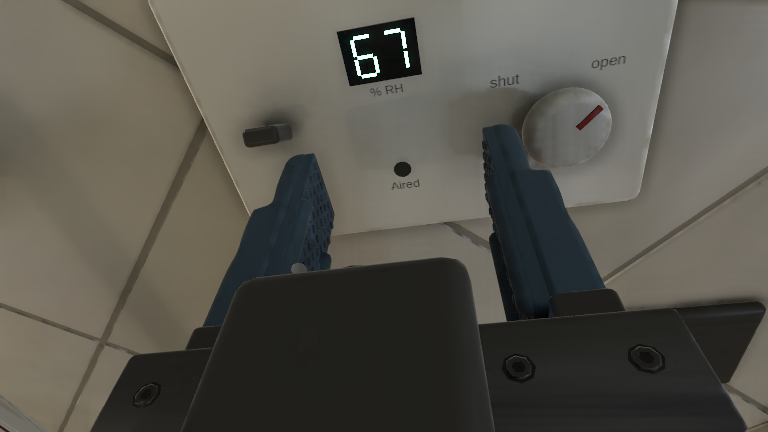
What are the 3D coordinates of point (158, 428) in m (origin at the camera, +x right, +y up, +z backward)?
(-0.035, -0.033, -0.069)

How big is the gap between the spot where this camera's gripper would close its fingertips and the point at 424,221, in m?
0.056

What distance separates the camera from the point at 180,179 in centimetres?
22.6

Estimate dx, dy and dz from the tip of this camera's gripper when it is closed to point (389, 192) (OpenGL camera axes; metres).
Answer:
(-0.004, -0.004, -0.042)

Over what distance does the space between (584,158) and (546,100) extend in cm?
2.7

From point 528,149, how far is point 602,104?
0.028 metres

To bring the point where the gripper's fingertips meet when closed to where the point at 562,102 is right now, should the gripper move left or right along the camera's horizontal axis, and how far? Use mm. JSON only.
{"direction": "right", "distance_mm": 53}

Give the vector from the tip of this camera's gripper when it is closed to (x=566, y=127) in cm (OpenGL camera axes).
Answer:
(5.6, 1.6, 0.4)

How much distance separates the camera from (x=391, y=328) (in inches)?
1.92

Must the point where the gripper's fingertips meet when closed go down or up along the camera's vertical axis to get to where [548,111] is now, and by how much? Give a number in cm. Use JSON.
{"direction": "up", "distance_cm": 2.0}

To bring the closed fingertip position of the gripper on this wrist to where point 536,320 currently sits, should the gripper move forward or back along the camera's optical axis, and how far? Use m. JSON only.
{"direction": "back", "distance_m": 0.086}

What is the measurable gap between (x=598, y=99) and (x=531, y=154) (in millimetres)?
28

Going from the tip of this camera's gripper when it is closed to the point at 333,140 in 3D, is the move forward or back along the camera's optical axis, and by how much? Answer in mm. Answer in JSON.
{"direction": "forward", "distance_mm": 26}

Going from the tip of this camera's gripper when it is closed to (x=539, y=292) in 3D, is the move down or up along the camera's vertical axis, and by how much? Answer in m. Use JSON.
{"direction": "down", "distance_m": 0.030}

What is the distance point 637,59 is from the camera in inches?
6.24

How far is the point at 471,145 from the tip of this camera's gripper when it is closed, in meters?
0.041

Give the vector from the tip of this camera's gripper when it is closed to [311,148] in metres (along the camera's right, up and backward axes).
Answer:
(-0.037, 0.013, -0.029)

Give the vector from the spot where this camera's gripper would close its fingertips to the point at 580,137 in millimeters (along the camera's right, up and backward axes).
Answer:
(62, 13, 2)

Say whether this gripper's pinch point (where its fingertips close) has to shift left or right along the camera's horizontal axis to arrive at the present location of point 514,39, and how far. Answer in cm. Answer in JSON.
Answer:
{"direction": "right", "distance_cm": 3.9}

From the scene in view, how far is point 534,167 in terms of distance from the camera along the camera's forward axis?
0.188m
